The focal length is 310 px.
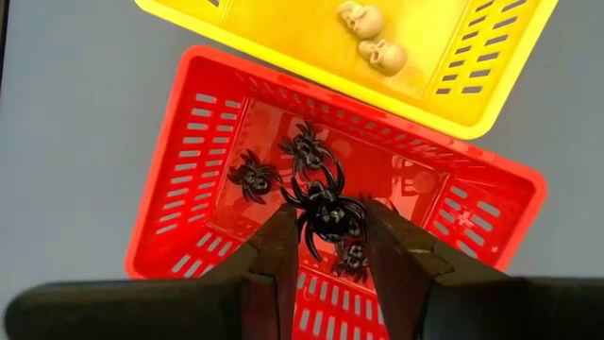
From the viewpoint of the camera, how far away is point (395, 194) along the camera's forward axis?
177 millimetres

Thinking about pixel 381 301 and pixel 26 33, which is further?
pixel 26 33

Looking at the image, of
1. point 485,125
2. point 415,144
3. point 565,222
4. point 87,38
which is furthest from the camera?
point 87,38

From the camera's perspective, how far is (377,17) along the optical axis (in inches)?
6.00

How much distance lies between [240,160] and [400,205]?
3.87 inches

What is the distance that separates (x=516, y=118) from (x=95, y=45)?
0.828 feet

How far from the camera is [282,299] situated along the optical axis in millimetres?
71

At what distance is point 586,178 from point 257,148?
18.1 centimetres

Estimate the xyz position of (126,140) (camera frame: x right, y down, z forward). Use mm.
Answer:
(-113, -19, 199)

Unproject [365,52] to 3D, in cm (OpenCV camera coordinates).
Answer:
(3.4, -6.2, 16.1)

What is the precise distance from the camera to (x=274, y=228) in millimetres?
84

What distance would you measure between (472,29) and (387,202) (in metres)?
0.10

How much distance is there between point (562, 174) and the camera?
16.4cm

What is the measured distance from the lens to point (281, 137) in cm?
18.1

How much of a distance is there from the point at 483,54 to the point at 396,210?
0.296ft

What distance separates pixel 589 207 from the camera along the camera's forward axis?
164 mm

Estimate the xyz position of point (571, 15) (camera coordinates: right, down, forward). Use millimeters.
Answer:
(136, -78, 154)

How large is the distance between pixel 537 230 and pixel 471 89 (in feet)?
0.33

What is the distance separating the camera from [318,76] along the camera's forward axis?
4.70 inches

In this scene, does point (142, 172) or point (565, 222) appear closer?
point (565, 222)

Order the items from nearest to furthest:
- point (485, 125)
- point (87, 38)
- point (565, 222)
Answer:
point (485, 125), point (565, 222), point (87, 38)

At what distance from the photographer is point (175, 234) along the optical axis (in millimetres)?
167

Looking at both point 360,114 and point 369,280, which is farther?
point 369,280
